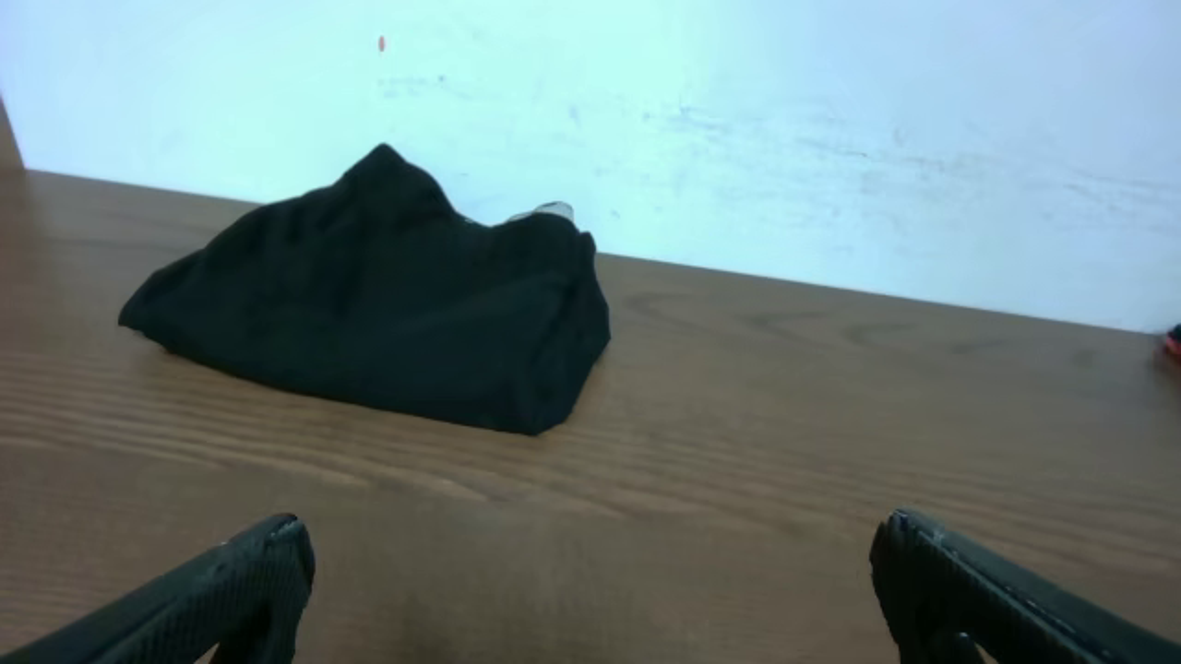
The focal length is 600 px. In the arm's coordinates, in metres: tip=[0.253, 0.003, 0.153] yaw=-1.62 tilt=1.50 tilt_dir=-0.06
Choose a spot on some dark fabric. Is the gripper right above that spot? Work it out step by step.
Dark fabric: pixel (382, 305)
Spot straight below the gripper: below the image
Offset right in the image ≈ -0.126 m
Offset up in the image ≈ 0.305 m
Image right, in the arm's axes = (cos(yaw), sin(yaw)) = (cos(-1.62), sin(-1.62)) = (-0.049, -0.999)
Image up, in the arm's axes = (-sin(yaw), cos(yaw)) = (0.999, -0.049)
Move = offset right × image right + offset up × image up = -0.126 × (-0.049, -0.999) + 0.305 × (0.999, -0.049) = (0.311, 0.111) m
Target = tip + move = (0.253, 0.003) + (0.311, 0.111) = (0.564, 0.114) m
Length of the move = √(0.311² + 0.111²) = 0.330 m
Lined up (within 0.02 m)? 0.330 ≥ 0.02, so no
